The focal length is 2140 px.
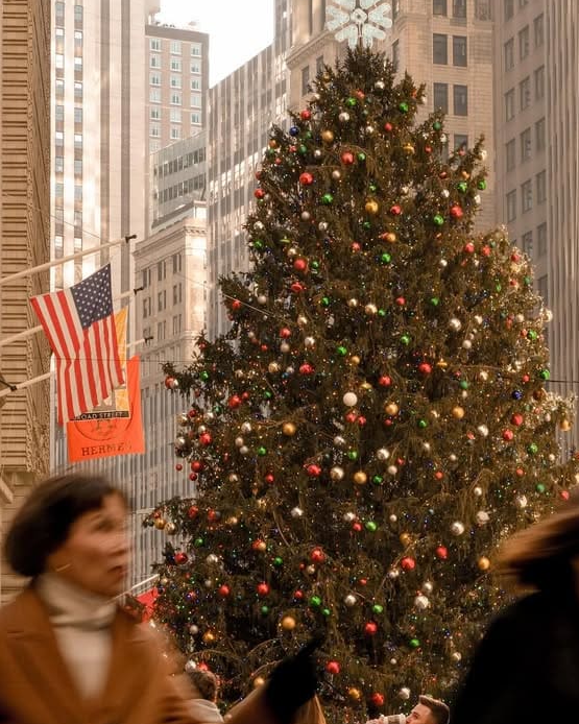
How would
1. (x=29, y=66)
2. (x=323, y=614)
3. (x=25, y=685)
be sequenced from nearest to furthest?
(x=25, y=685) → (x=323, y=614) → (x=29, y=66)

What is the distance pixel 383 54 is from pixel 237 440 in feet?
26.3

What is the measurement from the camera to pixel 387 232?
29.2 metres

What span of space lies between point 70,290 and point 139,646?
81.0 ft

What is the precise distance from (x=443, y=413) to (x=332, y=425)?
164 cm

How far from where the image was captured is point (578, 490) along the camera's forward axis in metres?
5.41

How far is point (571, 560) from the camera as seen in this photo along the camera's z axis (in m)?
5.15

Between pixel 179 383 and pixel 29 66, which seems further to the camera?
pixel 29 66

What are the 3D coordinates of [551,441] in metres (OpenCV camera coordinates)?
(3.61, 1.10, 29.37)

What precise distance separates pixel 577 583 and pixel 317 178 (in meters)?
24.9

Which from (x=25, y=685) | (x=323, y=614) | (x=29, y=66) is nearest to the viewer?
(x=25, y=685)

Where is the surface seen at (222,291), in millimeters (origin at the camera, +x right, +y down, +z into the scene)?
(-934, -985, 29976)

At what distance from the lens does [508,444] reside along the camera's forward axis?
94.7 ft

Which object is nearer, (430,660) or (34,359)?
(430,660)

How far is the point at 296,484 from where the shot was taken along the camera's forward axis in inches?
1119

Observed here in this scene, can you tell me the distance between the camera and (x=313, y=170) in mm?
29849

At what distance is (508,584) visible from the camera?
5167 mm

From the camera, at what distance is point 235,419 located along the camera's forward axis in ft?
94.3

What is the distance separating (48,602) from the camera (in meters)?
4.57

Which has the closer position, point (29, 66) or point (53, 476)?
point (53, 476)

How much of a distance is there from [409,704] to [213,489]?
3950 mm

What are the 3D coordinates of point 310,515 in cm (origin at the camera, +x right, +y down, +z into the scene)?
(28, 206, 2857)

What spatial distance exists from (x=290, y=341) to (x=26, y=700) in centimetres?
2445
